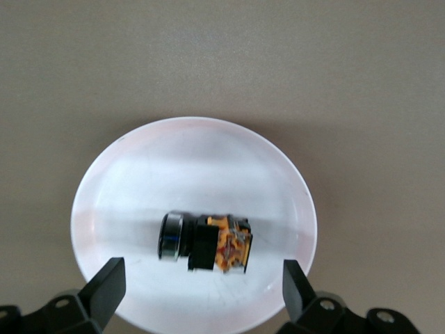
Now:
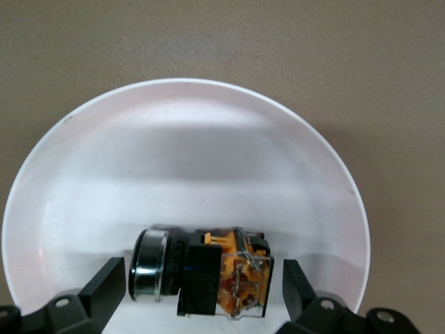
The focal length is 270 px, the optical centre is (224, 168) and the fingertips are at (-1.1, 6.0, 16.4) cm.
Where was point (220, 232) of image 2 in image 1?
[218, 217]
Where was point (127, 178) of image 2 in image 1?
[155, 177]
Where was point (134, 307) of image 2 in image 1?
[160, 264]
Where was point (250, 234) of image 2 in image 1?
[238, 219]
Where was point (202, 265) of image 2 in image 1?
[205, 238]
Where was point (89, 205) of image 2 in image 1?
[127, 195]
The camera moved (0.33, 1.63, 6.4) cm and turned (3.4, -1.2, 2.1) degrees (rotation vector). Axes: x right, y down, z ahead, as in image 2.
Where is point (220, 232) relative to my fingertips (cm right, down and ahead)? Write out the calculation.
Match in image 1: (218, 217)
Lens distortion: small
Corrected for the turn = (218, 217) rotated by (-3.4, 1.2, -2.1) degrees = (226, 234)
Disparity in x = 226 - 220 = 6 px, too small to triangulate
Depth by eye: about 15.2 cm
Right of the camera = (x - centre x) * depth / focal length = (220 - 224) * 15.2 / 270 = -0.2 cm
Down from the camera = (y - centre y) * depth / focal length = (232 - 168) * 15.2 / 270 = 3.6 cm
From the fingertips = (right, down, depth) - fingertips = (-0.2, 3.6, 15.2) - (-1.1, 6.0, 16.4) = (0.9, -2.4, -1.2) cm
Would closing now pinch that exact spot? no
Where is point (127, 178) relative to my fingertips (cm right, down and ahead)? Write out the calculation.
Match in image 1: (155, 177)
Lens distortion: small
Corrected for the turn = (155, 177) rotated by (-3.4, 1.2, -2.1) degrees = (161, 195)
Disparity in x = 161 - 127 = 34 px
Pixels from centre = 161 - 224 = -63 px
Depth = (focal length * move right - pixels from centre * move ahead) / disparity = (270 * 0.33 - (-63) * 6.4) / 34 = (89.1 - (-403.2)) / 34 = 492.3 / 34 = 14.5 cm
Right of the camera = (x - centre x) * depth / focal length = (127 - 224) * 14.5 / 270 = -5.2 cm
Down from the camera = (y - centre y) * depth / focal length = (178 - 168) * 14.5 / 270 = 0.5 cm
From the fingertips = (right, down, depth) - fingertips = (-5.2, 0.5, 14.5) - (-1.1, 6.0, 16.4) = (-4.1, -5.5, -1.9) cm
Would closing now pinch that exact spot? no
